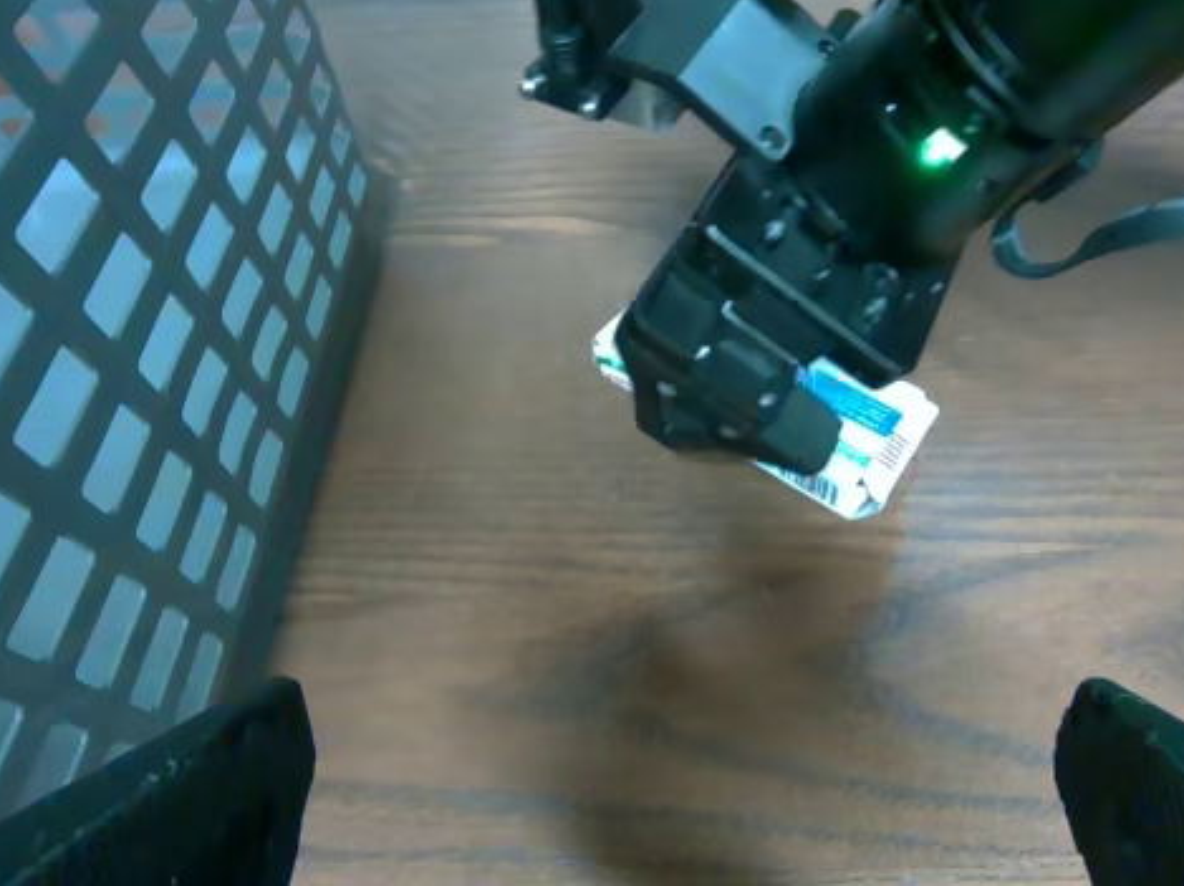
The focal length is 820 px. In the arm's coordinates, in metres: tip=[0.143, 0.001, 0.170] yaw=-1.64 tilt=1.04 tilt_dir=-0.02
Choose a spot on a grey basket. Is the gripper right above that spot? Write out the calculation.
Grey basket: at (130, 205)
Spot straight below the gripper: (730, 875)
Offset right in the image ~ -0.143 m
Offset up in the image ~ 0.135 m
Image right, in the arm's axes = (cos(yaw), sin(yaw)) = (cos(-1.64), sin(-1.64)) = (-0.069, -0.998)
Image up, in the arm's axes = (-sin(yaw), cos(yaw)) = (0.998, -0.069)
Move = offset right * image right + offset up * image up = -0.143 * (-0.069, -0.998) + 0.135 * (0.998, -0.069) = (0.145, 0.133) m
Goal = tip + move = (0.143, 0.001) + (0.145, 0.133) = (0.288, 0.134) m
Length of the move = sqrt(0.145**2 + 0.133**2) = 0.197 m
Lined up (within 0.02 m)? 0.197 >= 0.02, so no
